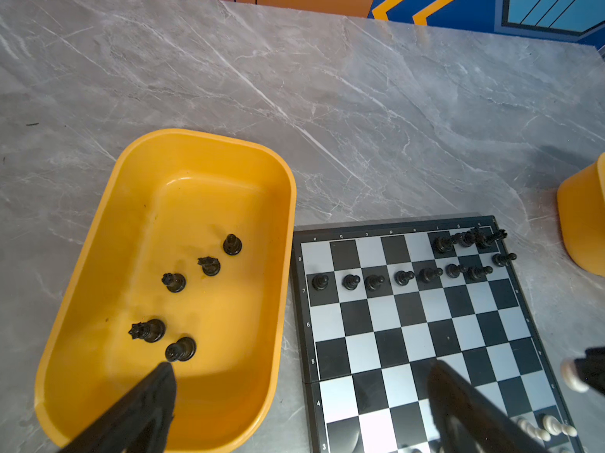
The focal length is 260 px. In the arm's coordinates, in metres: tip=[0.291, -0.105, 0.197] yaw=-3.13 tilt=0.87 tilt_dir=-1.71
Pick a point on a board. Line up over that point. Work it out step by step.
Board: pixel (375, 337)
Going straight down, the gripper lands at: (272, 359)
Offset right in the image ~ 0.110 m
Offset up in the image ~ 0.016 m
Image right, in the arm's axes = (cos(yaw), sin(yaw)) = (cos(-3.13), sin(-3.13)) = (-1.000, -0.012)
Image up, in the arm's axes = (-sin(yaw), cos(yaw)) = (0.012, -1.000)
Move = offset right * image right + offset up * image up = 0.110 * (-1.000, -0.012) + 0.016 * (0.012, -1.000) = (-0.110, -0.017) m
Goal = tip + move = (0.291, -0.105) + (-0.110, -0.017) = (0.181, -0.122) m
Distance to move = sqrt((-0.110)**2 + (-0.017)**2) = 0.111 m
Lined up before moving (within 0.02 m)? 0.111 >= 0.02, so no
